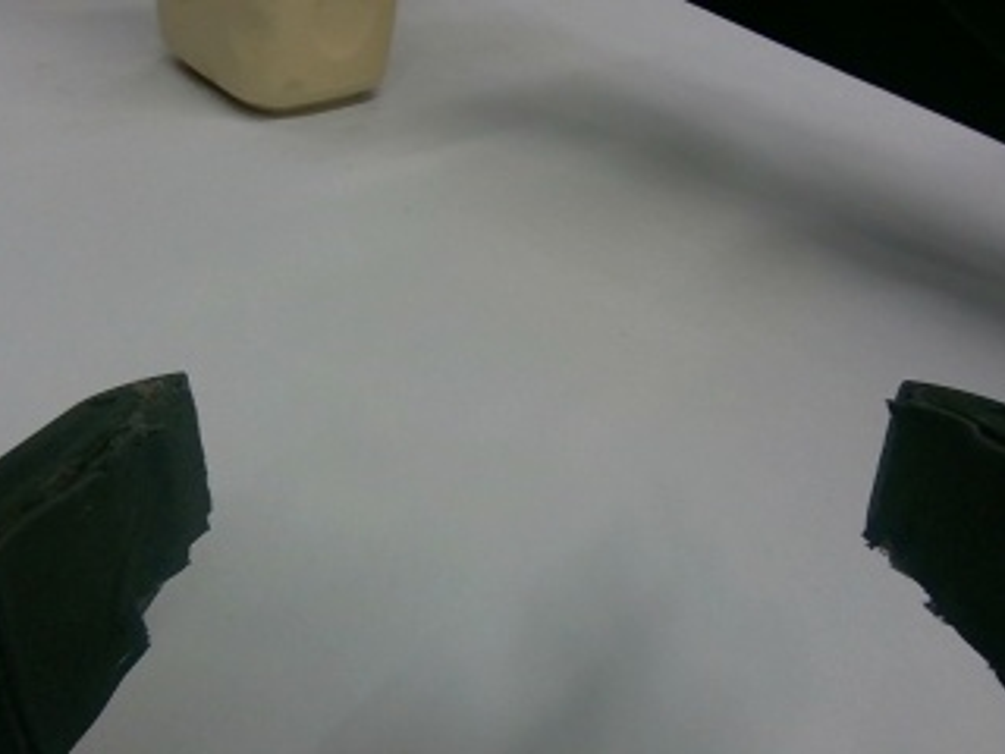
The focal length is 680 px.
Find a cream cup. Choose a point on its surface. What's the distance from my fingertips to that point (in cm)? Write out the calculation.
Where the fingertips would meet: pixel (533, 416), depth ≈ 11.2 cm
Cream cup: pixel (274, 48), depth ≈ 26.4 cm
Ahead = object depth − fingertip depth = 26.4 − 11.2 = 15.2 cm
Right of the fingertips ≈ -8.6 cm
Down from the fingertips ≈ -13.4 cm
Distance = √(ahead² + right² + down²) = √(15.2² + (-8.6)² + (-13.4)²) = 22.0 cm
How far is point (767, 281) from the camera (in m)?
0.281
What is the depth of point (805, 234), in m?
0.322
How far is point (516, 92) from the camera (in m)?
0.366
